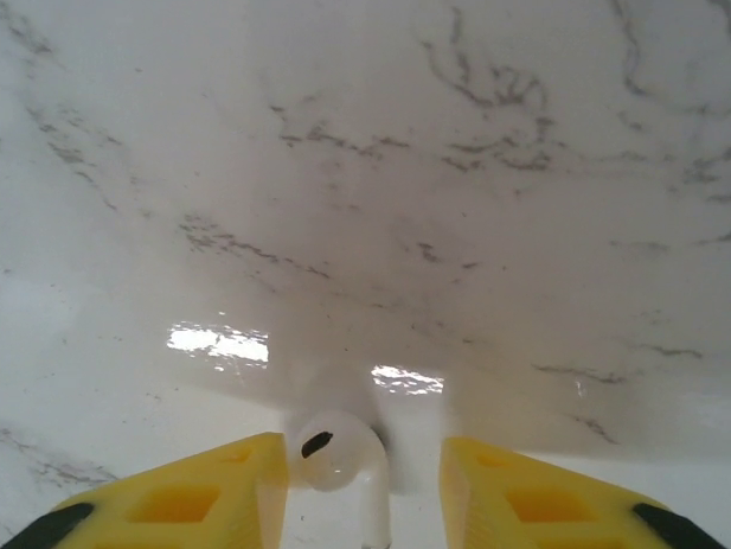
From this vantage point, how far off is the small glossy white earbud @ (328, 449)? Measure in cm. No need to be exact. 9
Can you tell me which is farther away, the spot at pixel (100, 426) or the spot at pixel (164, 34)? spot at pixel (100, 426)
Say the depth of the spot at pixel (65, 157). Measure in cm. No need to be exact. 9
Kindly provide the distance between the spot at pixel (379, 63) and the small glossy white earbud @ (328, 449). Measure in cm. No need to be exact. 7
